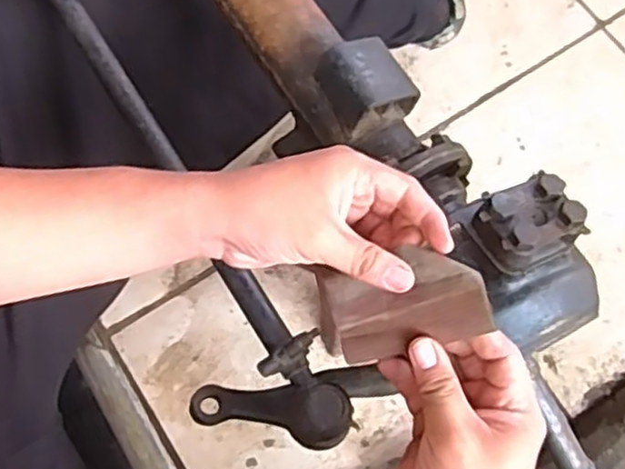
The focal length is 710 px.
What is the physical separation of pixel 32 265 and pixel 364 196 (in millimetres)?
204

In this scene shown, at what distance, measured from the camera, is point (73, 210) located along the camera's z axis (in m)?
0.418

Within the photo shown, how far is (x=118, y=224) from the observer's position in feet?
1.381

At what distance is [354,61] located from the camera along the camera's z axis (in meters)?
0.569

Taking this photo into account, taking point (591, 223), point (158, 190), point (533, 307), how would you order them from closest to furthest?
point (158, 190)
point (533, 307)
point (591, 223)

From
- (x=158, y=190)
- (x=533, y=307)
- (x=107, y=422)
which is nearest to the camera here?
(x=158, y=190)

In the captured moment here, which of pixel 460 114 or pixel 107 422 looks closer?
pixel 107 422

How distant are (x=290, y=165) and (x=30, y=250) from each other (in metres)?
0.161

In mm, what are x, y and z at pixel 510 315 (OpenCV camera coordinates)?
(136, 56, 478)

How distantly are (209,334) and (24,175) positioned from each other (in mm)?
448

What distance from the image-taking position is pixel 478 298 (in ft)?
1.342

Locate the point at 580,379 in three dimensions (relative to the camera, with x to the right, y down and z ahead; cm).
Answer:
(32.1, 17.4, 82.8)

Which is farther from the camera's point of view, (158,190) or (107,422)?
(107,422)

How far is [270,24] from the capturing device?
62.1 cm

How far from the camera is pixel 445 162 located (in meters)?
0.548

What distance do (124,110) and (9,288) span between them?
0.643ft

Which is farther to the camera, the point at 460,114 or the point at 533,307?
the point at 460,114

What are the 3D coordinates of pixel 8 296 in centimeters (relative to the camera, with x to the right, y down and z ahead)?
(-19.1, 3.9, 45.4)

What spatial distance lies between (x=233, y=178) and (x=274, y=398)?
20.4 cm

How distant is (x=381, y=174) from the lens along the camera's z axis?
0.434 meters

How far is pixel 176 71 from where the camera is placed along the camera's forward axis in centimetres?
69.9

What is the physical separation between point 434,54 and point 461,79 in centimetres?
5.2

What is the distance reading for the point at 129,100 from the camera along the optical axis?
590 mm
